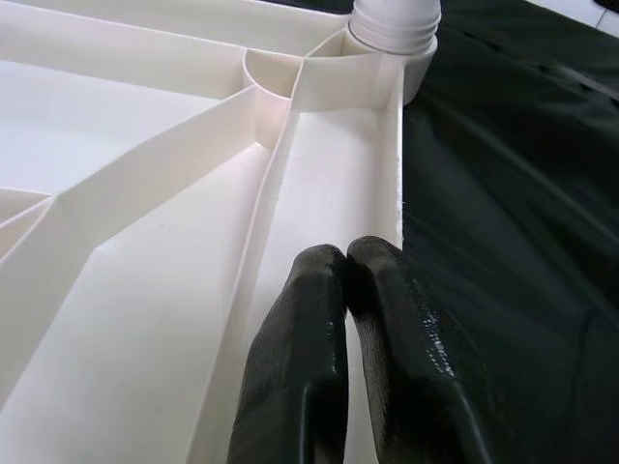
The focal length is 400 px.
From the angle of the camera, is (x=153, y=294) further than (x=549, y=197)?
No

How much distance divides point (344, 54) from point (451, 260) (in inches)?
5.10

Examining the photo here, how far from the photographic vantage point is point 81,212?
0.139 m

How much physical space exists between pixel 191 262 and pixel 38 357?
56 millimetres

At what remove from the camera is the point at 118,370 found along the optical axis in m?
0.120

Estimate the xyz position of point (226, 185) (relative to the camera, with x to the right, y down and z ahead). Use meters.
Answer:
(-0.038, -0.022, 0.174)

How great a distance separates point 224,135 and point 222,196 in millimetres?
31

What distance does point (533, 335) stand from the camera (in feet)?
0.522

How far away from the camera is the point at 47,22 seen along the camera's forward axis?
0.643 feet

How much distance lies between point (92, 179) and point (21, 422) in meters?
0.080

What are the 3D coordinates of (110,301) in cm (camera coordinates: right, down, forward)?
(-7.2, 2.4, 13.7)

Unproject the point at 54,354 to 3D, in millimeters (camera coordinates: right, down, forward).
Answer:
(-83, 39, 123)

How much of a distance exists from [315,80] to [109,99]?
109 mm

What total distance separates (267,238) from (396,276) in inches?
3.69

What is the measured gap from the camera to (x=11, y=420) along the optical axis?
0.108 metres

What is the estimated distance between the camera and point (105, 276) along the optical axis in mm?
144

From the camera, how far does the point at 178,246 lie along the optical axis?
0.500ft

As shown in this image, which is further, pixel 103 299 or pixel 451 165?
pixel 451 165

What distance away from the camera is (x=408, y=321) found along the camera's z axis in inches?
2.44

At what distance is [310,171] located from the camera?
0.190 metres

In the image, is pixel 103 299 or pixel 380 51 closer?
pixel 103 299
